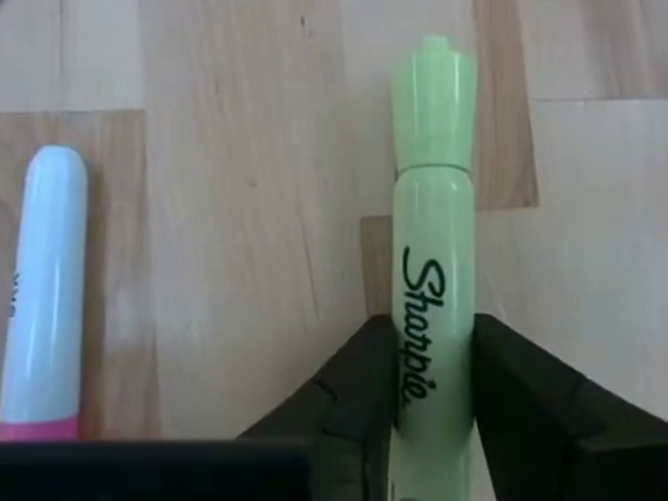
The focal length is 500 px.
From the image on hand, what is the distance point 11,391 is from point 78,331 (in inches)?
0.45

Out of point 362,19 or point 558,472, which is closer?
point 558,472

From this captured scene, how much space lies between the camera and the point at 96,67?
0.288ft

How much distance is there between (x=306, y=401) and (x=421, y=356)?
0.082 ft

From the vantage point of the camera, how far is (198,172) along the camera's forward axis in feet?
0.288

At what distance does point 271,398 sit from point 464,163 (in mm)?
53

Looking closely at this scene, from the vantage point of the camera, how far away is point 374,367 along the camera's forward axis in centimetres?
7.6

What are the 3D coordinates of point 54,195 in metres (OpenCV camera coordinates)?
(-0.041, -0.008, 0.079)

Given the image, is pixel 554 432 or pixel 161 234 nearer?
pixel 554 432

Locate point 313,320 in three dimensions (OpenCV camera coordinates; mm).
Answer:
(-3, 12, 87)

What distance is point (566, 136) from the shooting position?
90mm

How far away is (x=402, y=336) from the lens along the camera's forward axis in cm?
8.6

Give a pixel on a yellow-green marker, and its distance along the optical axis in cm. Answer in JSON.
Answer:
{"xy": [430, 249], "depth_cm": 8.5}

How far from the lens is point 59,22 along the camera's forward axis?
0.088 m

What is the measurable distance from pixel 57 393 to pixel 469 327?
0.211 ft

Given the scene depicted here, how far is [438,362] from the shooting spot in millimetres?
84

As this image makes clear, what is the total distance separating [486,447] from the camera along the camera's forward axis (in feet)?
0.287
